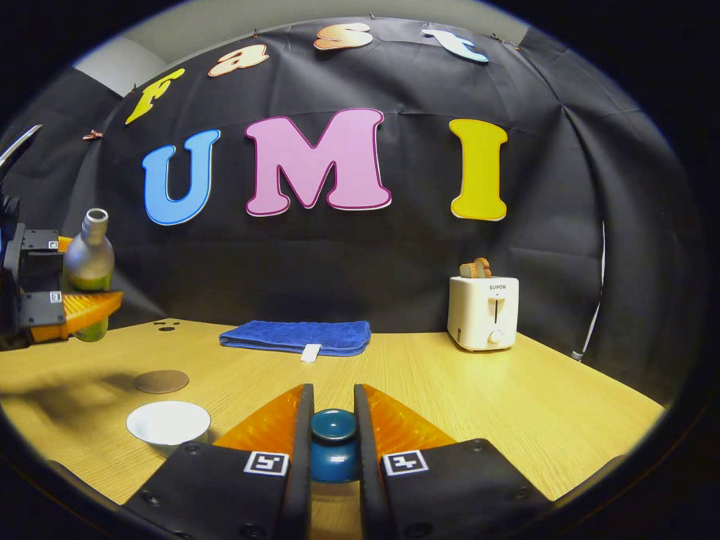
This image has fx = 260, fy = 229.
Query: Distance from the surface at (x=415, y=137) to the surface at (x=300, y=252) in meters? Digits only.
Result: 0.474
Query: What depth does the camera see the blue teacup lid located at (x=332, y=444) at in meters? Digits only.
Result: 0.087
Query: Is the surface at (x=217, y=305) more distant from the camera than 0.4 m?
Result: Yes
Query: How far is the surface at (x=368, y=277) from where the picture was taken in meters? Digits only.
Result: 0.676
